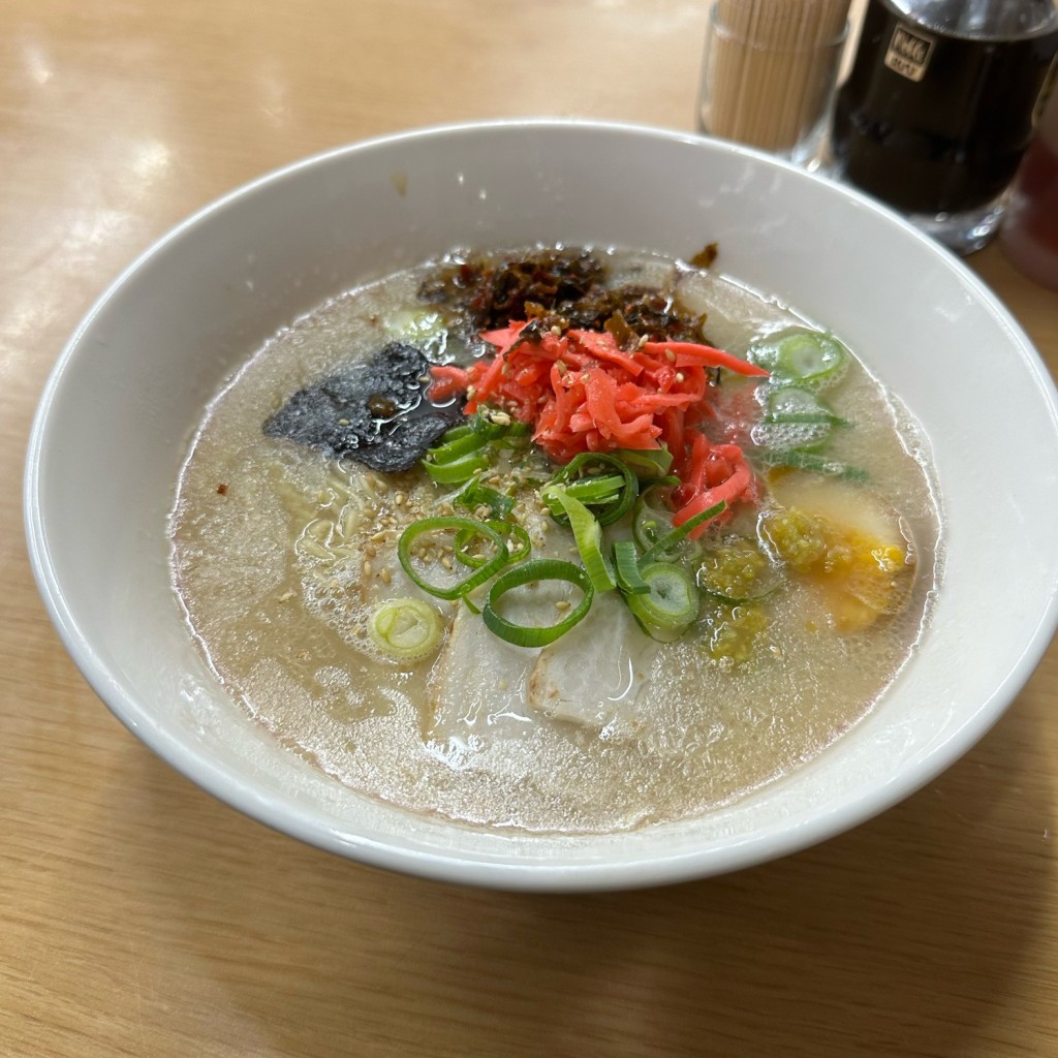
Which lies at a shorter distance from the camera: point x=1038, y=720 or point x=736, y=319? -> point x=1038, y=720
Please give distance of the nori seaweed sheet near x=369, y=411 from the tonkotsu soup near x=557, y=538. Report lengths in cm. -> 5.9
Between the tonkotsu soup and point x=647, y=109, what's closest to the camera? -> tonkotsu soup
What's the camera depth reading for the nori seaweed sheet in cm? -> 27.9
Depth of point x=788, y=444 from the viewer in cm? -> 27.3
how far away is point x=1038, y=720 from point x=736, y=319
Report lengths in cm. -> 11.5
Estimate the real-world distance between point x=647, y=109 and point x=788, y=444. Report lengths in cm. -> 14.0
